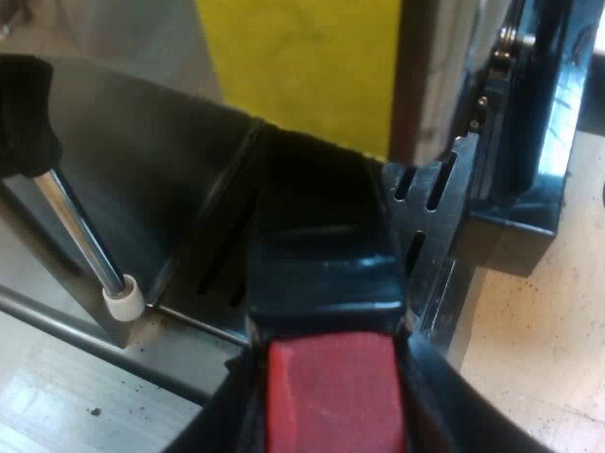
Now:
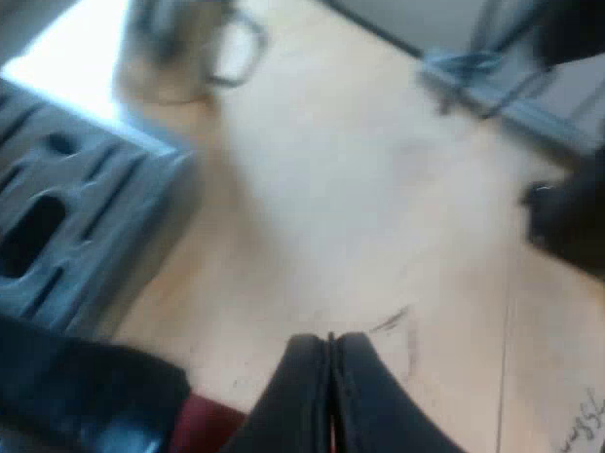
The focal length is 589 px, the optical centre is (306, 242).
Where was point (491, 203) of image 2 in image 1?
out of view
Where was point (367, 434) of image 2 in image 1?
on the gripper
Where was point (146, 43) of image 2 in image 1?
out of view
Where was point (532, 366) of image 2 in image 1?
out of view
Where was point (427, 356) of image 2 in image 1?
out of view
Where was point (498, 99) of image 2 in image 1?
out of view
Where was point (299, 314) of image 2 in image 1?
out of view
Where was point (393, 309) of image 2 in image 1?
out of view
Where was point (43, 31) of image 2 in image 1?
out of view
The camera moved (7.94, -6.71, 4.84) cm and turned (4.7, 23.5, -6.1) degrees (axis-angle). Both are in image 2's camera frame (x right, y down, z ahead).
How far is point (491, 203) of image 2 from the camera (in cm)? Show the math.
Match in image 1: out of view, so can't triangulate
Estimated depth: about 51.8 cm
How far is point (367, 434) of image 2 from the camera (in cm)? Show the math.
Match in image 1: it moves with the camera, so can't triangulate
Estimated depth: about 8.0 cm
